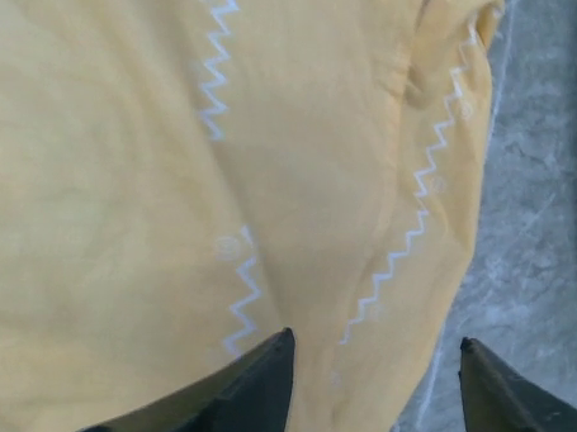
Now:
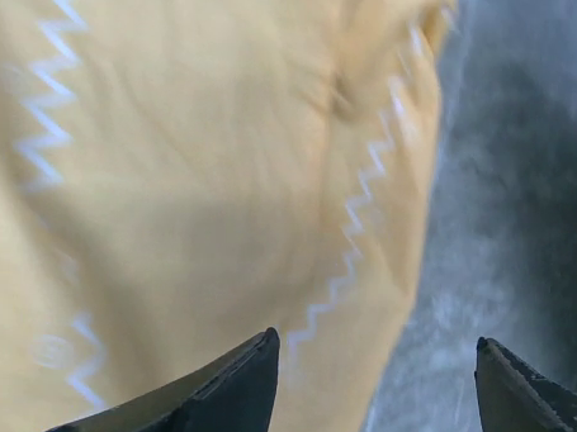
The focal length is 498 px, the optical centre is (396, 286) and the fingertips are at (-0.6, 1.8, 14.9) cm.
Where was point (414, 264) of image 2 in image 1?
[472, 222]
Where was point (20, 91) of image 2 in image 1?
[197, 78]
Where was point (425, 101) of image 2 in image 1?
[480, 85]
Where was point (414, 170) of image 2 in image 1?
[471, 141]
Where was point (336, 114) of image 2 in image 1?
[408, 101]
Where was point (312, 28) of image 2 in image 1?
[391, 31]
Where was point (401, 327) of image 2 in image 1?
[460, 281]
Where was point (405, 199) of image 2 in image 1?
[464, 166]
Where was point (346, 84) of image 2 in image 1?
[417, 75]
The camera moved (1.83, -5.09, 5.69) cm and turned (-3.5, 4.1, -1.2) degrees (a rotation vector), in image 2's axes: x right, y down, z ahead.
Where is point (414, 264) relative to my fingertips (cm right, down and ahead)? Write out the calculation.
Match in image 1: (472, 222)
Lens distortion: small
With the camera's turn undone = (472, 222) rotated by (3.5, -4.1, 1.2) degrees = (438, 193)
Parallax in y = 193 - 264 = -71 px
Pixels from centre = 193 - 286 = -93 px
Depth = (focal length * move down - pixels from centre * move ahead) / parallax = (498 * (-5.09) - (-93) * 5.69) / (-71) = (-2534.82 - (-529.17)) / (-71) = -2005.65 / (-71) = 28.2 cm
Right of the camera = (x - centre x) * depth / focal length = (414 - 396) * 28.2 / 498 = 1.0 cm
Down from the camera = (y - centre y) * depth / focal length = (264 - 286) * 28.2 / 498 = -1.2 cm
From the fingertips = (right, down, depth) - fingertips = (1.0, -1.2, 28.2) - (-0.6, 1.8, 14.9) = (1.6, -3.0, 13.3) cm
Would the fingertips close on that exact spot? no
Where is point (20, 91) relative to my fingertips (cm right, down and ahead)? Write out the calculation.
Match in image 1: (197, 78)
Lens distortion: small
With the camera's turn undone = (197, 78) rotated by (3.5, -4.1, 1.2) degrees = (153, 29)
Parallax in x = 153 - 20 = 133 px
Pixels from centre = 153 - 396 = -243 px
Depth = (focal length * move right - pixels from centre * move ahead) / parallax = (498 * 1.83 - (-243) * 5.69) / 133 = (911.34 - (-1382.67)) / 133 = 2294.01 / 133 = 17.2 cm
Right of the camera: about -13.2 cm
Down from the camera: about -6.8 cm
From the fingertips = (right, down, depth) - fingertips = (-13.2, -6.8, 17.2) - (-0.6, 1.8, 14.9) = (-12.6, -8.6, 2.3) cm
Would the fingertips close on that exact spot? no
